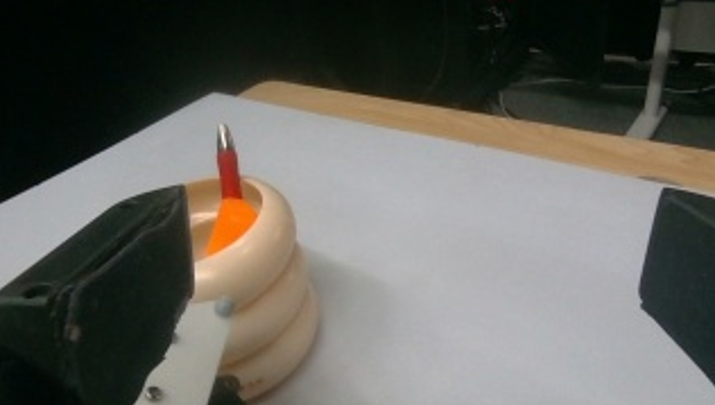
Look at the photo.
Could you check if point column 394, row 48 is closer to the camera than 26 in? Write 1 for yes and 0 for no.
0
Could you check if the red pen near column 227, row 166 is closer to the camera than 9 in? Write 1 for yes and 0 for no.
0
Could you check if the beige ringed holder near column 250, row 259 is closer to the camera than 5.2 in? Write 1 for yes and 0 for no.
0
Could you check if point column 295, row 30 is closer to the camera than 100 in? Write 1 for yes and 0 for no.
1
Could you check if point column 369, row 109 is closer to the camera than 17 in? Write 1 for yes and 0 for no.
0
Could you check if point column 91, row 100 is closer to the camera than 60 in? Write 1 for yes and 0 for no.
1
